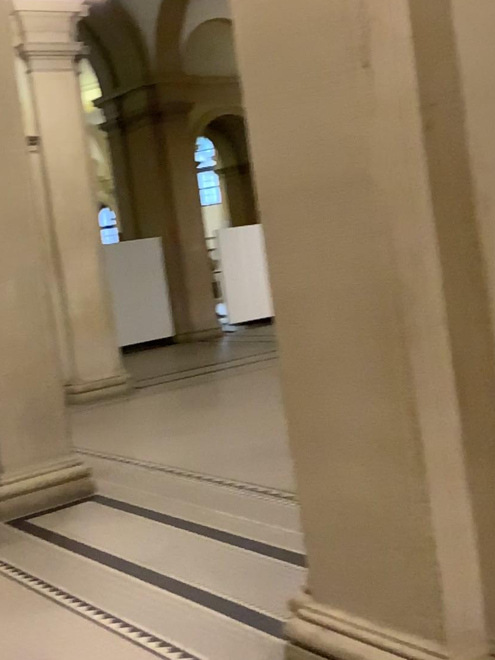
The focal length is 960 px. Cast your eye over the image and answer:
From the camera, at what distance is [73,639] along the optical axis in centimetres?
414

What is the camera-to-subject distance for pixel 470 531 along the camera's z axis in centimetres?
308

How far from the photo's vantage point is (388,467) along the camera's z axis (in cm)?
319

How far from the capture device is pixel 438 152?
2.99 metres

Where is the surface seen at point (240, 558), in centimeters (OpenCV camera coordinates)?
(-4, 114, 488)

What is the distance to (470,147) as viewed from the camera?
9.68 ft

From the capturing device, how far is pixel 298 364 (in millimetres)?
3450

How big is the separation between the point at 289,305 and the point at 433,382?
2.05 feet

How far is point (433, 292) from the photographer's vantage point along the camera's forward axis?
3.03 meters

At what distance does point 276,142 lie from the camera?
10.9 ft

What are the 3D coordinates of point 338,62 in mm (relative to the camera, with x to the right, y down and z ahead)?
(292, -852, 3048)

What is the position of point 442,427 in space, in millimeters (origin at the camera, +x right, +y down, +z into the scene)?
(608, 302, 3061)

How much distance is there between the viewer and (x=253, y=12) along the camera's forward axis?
3274 mm

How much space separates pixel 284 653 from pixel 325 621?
0.39m
